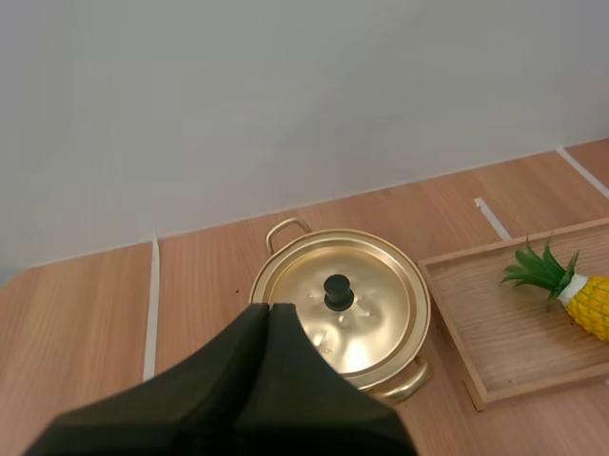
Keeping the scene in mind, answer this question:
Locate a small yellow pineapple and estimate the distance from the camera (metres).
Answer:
[571, 290], 0.352 metres

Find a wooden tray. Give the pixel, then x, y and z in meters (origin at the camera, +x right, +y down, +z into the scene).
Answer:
[495,332], at (0.190, 0.110, 0.379)

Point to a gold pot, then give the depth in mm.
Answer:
(340, 318), 336 mm

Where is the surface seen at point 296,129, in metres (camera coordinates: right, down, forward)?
(-0.018, -0.115, 0.438)

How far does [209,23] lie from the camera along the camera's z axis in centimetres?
33.3

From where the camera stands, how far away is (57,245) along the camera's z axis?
0.493m

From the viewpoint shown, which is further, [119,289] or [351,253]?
[119,289]

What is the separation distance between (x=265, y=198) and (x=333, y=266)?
0.178 metres

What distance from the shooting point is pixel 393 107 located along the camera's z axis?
1.456 ft

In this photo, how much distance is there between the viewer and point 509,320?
0.386 meters

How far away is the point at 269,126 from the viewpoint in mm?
427

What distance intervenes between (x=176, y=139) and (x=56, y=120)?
0.115 metres

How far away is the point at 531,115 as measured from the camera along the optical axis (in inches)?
19.66

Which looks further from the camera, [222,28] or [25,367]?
[25,367]

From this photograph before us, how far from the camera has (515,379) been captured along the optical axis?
0.348m

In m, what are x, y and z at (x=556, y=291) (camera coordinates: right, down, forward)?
(0.241, 0.063, 0.361)

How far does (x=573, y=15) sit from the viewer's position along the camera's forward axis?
403mm

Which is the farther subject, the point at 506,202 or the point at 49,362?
the point at 506,202

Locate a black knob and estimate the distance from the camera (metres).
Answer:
(338, 292), 0.325 metres

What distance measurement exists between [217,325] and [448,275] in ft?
0.898

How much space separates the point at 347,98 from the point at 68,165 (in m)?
0.322
